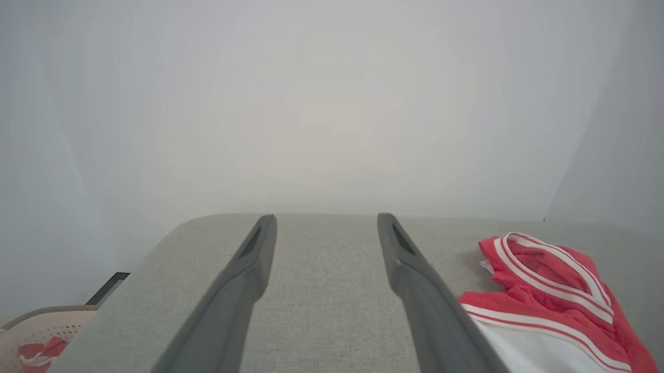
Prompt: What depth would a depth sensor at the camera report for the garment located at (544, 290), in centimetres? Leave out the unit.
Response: 28.7

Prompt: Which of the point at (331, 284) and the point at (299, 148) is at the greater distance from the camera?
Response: point at (299, 148)

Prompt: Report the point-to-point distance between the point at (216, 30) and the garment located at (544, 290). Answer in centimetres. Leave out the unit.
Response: 69.2

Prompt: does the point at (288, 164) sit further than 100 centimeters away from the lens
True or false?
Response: false

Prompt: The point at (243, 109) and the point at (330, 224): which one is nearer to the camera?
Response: point at (330, 224)

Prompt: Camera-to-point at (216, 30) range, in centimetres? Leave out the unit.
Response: 51.7

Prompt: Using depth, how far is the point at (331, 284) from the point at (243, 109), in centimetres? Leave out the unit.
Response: 44.0

